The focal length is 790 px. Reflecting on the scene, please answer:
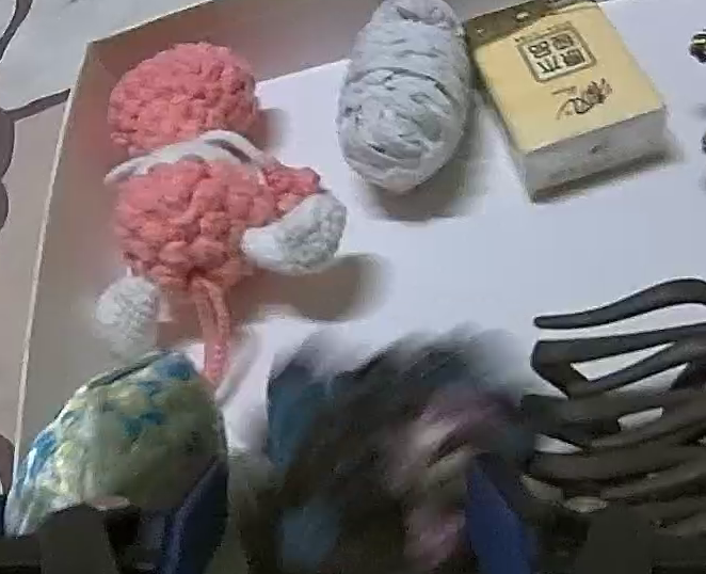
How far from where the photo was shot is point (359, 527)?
12.7cm

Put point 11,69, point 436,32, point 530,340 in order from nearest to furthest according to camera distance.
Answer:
point 530,340 → point 436,32 → point 11,69

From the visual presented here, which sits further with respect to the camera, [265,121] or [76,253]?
[265,121]

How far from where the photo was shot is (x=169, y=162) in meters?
0.260

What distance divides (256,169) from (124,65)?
0.097 meters

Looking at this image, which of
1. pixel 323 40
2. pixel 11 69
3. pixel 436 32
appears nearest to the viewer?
pixel 436 32

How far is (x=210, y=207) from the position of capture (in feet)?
0.840

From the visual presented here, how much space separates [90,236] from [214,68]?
0.080 metres

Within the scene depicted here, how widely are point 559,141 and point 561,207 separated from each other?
2.7cm

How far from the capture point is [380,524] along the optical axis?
0.417ft

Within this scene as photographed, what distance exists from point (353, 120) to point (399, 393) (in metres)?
0.155

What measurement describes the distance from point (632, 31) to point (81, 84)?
22.8cm

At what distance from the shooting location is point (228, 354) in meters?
0.271

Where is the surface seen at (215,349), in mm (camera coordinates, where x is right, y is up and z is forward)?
(-47, -21, 270)

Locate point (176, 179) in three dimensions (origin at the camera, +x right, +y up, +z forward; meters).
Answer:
(-0.058, 0.035, 0.256)

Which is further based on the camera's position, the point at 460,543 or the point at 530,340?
the point at 530,340

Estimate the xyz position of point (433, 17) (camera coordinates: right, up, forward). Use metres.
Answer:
(0.030, 0.100, 0.283)

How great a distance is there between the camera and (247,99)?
0.305m

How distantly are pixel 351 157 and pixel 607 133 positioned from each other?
0.291 ft

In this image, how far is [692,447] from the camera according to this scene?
174 mm

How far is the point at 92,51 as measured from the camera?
0.316 metres

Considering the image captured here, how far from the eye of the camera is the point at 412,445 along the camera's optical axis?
132 millimetres
